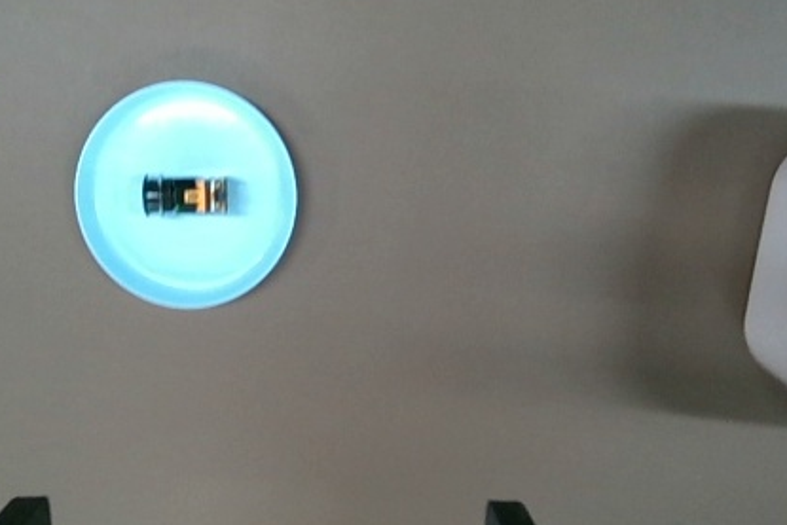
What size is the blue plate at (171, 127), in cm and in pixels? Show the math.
Real size ≈ 18.5 cm
Edges: (185, 82), (185, 307)
Size in the image = 307 − 82 = 225 px
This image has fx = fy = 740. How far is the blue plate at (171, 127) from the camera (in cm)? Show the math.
Depth = focal length × real size ÷ size in the image = 740 × 18.5 ÷ 225 = 60.8 cm
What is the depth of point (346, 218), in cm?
61.2
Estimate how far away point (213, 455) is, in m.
0.656
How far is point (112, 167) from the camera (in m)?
0.613
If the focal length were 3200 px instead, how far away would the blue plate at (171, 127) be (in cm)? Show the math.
Depth = focal length × real size ÷ size in the image = 3200 × 18.5 ÷ 225 = 263.1 cm
